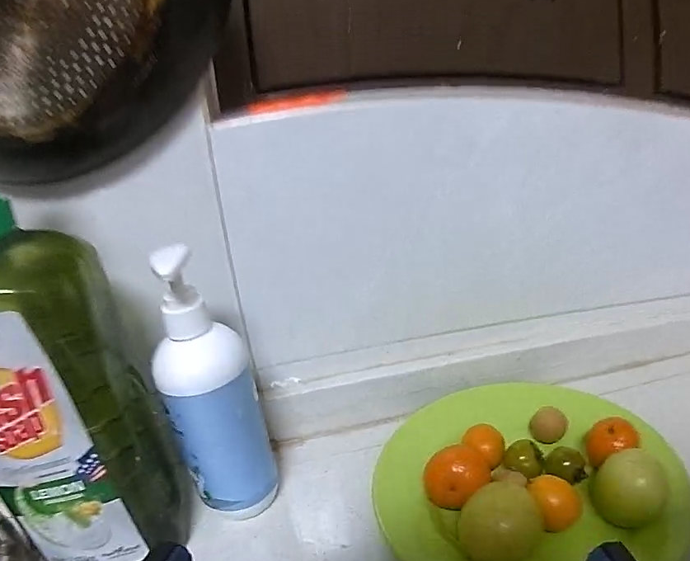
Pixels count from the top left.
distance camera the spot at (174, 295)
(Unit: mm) 274 millimeters
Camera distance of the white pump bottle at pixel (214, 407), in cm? 27.7 centimeters
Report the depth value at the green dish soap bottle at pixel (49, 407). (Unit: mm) 221 millimeters
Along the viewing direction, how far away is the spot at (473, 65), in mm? 396 millimeters
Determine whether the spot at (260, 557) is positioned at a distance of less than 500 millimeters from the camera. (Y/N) Y
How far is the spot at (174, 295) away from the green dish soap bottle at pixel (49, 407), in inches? 3.6 inches
